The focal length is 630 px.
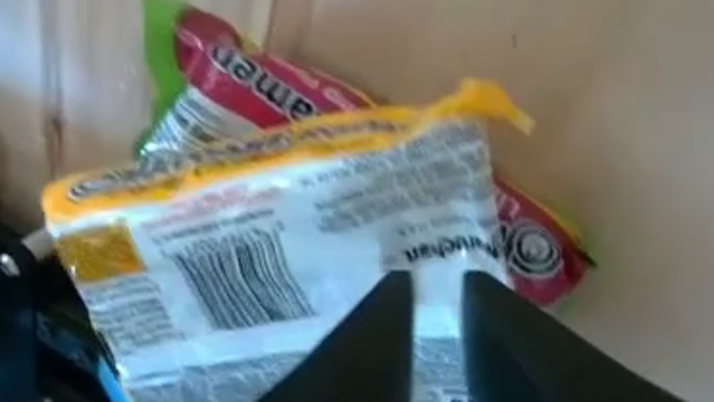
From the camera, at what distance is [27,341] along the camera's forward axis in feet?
0.919

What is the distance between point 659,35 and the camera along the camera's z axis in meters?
0.135

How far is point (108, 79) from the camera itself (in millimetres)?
219

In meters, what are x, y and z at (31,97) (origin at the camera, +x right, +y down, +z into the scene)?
(-0.124, -0.040, 0.242)

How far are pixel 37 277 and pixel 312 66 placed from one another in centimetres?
15.9

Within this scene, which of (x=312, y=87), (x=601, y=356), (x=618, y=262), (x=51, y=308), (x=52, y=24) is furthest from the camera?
(x=51, y=308)

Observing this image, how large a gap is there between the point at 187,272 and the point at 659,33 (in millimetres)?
113

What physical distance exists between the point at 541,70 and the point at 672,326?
8.0 centimetres

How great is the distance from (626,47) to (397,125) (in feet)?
0.211

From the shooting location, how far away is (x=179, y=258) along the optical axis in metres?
0.124

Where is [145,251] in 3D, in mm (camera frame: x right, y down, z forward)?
(-41, 10, 124)

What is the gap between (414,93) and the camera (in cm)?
16.9

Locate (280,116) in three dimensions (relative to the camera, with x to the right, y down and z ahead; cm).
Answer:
(-1.7, -1.9, 14.3)

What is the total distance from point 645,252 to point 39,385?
0.907 feet

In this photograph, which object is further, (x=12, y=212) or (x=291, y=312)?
(x=12, y=212)

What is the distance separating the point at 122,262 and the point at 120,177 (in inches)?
0.67

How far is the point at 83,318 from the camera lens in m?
0.267

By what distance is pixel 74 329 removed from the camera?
0.265m

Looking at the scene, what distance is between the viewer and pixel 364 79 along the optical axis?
6.86 inches

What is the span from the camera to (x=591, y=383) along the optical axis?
0.215ft

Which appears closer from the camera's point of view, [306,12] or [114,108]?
[306,12]

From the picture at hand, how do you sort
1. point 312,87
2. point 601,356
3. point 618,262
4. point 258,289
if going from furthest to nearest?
1. point 618,262
2. point 312,87
3. point 258,289
4. point 601,356

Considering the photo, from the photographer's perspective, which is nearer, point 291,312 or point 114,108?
point 291,312
